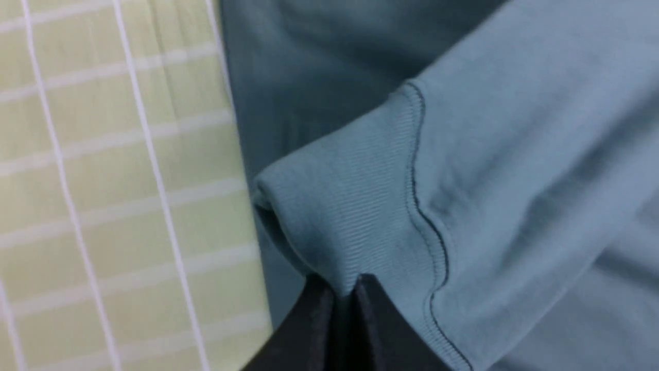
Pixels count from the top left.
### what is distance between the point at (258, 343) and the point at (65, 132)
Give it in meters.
The point at (258, 343) and the point at (65, 132) are 0.152 m apart.

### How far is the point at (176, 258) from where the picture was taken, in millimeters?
The distance from the camera to the point at (176, 258) is 246 mm.

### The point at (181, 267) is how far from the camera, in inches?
From the viewpoint of this photo, the point at (181, 267) is 9.7 in away.

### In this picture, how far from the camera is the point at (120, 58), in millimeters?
Looking through the camera, the point at (120, 58) is about 250 mm away.

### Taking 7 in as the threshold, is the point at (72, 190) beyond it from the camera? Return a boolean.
true

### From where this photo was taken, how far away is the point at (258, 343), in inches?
The point at (258, 343) is at a depth of 9.7 in.

